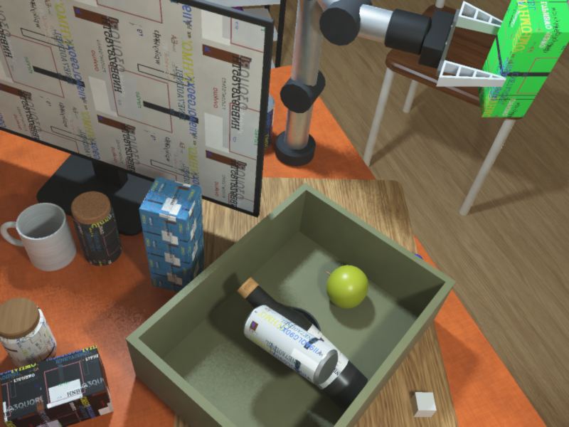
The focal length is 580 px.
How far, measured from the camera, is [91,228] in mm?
913

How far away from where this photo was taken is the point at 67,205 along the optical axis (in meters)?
1.07

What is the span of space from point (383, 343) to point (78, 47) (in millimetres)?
663

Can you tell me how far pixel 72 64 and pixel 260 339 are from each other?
507 mm

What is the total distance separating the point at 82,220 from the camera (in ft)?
2.96

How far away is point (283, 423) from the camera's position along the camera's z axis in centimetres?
84.9

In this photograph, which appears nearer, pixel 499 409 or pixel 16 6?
pixel 16 6

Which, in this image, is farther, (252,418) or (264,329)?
(252,418)

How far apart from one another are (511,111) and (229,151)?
1.494 ft

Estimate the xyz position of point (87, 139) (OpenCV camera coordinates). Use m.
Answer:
(-0.347, -0.129, 1.012)

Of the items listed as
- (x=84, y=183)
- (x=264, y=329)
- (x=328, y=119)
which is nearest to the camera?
(x=264, y=329)

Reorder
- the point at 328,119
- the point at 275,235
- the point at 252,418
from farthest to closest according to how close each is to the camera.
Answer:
the point at 328,119 > the point at 275,235 > the point at 252,418

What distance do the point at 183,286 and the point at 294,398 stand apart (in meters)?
0.26

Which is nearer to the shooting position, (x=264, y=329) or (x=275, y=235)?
(x=264, y=329)

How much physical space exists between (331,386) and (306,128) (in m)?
0.52

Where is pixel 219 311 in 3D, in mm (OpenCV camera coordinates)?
(-108, 163, 959)

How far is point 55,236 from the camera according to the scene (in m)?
0.93

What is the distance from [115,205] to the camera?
1.07 metres

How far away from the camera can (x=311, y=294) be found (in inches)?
39.13

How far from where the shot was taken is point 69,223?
105.2 centimetres

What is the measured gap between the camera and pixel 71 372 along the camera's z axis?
0.79m

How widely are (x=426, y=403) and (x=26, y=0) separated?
2.719 feet

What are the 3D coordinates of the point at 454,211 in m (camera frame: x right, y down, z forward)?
(0.585, -0.009, 1.984)
